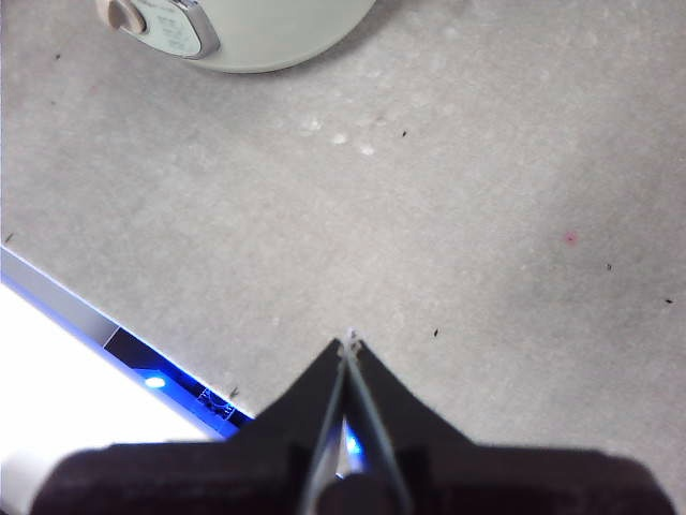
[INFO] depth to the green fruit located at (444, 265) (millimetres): No green fruit visible
